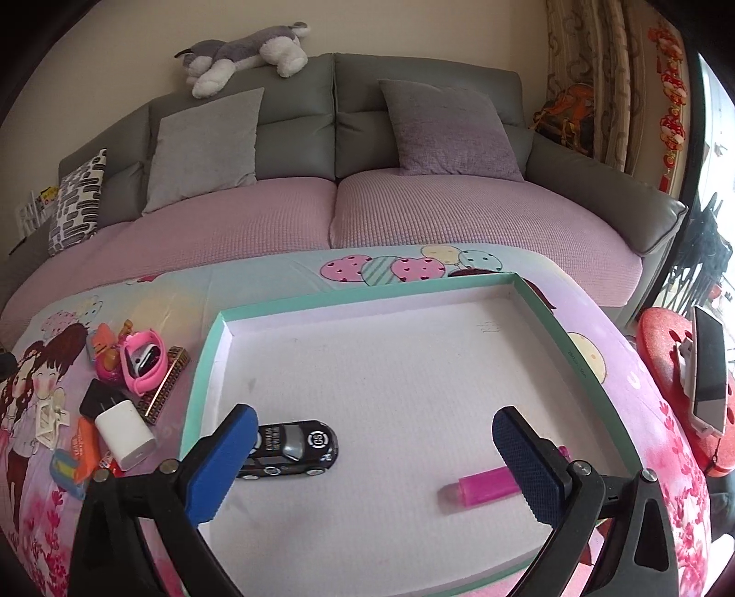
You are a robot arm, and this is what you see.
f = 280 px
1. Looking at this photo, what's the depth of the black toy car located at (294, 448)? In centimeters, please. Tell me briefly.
14.8 cm.
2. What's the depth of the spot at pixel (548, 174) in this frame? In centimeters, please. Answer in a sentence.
The spot at pixel (548, 174) sits about 74.7 cm away.
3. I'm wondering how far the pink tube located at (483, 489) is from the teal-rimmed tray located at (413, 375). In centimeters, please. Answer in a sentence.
I'd say 10.0 cm.
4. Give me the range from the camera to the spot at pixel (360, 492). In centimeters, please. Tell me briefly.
Maybe 14.9 cm.
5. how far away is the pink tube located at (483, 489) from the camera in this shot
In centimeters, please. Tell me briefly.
Looks like 13.7 cm.
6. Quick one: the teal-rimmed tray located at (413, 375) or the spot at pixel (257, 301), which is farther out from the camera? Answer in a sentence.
It would be the spot at pixel (257, 301).
